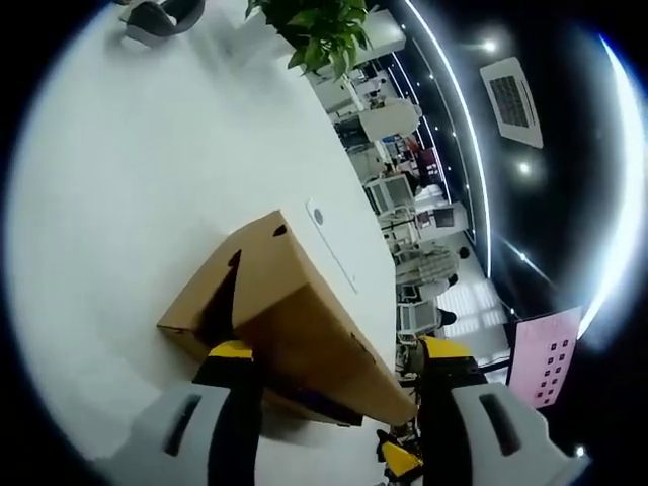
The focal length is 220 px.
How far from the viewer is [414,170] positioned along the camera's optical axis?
9.997 ft

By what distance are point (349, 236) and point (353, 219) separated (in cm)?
10.7

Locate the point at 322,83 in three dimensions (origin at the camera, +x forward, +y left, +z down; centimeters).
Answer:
(234.7, 19.2, -228.5)

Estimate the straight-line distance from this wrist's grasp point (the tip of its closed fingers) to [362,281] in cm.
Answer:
55.5

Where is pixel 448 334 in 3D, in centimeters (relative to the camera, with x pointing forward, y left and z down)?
(413.6, -257.0, 201.3)

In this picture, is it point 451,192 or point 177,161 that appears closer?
point 177,161

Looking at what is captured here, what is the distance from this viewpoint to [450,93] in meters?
3.290

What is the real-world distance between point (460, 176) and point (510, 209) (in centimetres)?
259.5

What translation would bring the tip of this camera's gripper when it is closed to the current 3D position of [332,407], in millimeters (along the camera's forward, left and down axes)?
(75, 2, 138)

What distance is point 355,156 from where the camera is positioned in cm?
289.8

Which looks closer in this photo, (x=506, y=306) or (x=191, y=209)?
(x=191, y=209)

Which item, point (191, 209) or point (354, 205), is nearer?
point (191, 209)

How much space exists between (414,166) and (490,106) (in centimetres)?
182.0

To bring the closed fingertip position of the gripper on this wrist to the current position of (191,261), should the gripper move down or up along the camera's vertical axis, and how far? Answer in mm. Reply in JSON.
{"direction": "up", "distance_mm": 34}

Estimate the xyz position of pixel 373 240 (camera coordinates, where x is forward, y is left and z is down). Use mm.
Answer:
(925, -161, -28)

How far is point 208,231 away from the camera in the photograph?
0.225m

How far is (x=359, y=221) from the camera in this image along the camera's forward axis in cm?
82.2

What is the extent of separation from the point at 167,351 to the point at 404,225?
410.1 cm

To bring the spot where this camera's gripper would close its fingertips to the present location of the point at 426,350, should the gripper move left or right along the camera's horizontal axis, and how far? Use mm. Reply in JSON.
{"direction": "right", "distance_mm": 46}

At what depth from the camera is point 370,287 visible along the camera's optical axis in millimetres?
720

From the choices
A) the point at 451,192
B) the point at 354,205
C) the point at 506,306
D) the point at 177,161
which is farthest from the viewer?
the point at 451,192

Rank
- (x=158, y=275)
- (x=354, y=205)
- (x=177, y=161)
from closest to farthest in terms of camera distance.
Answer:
(x=158, y=275)
(x=177, y=161)
(x=354, y=205)

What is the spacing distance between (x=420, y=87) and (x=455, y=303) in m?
5.880

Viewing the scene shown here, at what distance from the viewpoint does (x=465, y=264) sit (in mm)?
5230

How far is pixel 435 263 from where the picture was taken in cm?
336.8

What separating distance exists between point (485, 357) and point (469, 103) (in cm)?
510.2

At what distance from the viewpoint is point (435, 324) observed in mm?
2513
